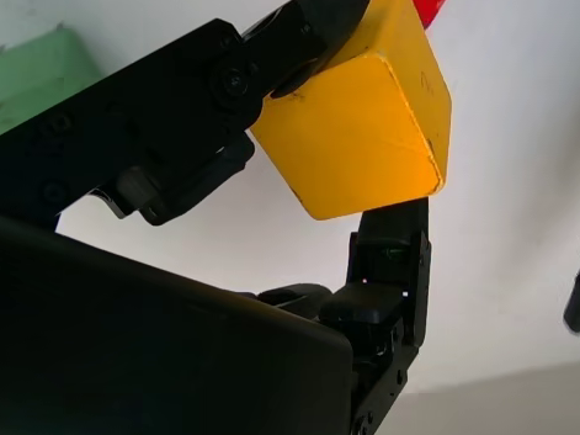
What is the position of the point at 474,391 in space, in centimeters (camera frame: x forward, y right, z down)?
(75.7, 29.4, 27.7)

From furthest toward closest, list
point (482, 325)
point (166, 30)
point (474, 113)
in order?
point (482, 325)
point (474, 113)
point (166, 30)

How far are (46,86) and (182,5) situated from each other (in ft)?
0.252

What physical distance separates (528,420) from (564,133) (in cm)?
58.5

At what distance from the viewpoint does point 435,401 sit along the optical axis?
76.1cm

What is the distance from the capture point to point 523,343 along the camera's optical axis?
25.83 inches

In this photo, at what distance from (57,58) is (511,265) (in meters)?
0.447

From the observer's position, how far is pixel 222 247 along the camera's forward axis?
0.366 m

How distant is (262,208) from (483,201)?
19.0 cm

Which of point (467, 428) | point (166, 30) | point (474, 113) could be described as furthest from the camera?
point (467, 428)

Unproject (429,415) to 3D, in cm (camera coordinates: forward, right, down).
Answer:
(75.1, 21.9, 31.2)

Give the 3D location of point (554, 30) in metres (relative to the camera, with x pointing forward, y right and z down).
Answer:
(0.294, 0.166, -0.117)

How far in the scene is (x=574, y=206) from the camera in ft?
1.442

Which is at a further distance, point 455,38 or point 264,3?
point 455,38

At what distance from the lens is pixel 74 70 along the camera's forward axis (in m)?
0.209

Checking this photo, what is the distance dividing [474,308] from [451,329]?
0.044m

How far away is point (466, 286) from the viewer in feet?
1.632

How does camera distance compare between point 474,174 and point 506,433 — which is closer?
point 474,174

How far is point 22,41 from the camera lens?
22.8cm

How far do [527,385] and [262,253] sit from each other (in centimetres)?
63.1

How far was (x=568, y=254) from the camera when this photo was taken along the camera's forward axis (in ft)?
1.638

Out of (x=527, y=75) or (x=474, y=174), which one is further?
(x=474, y=174)

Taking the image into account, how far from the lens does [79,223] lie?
12.50 inches
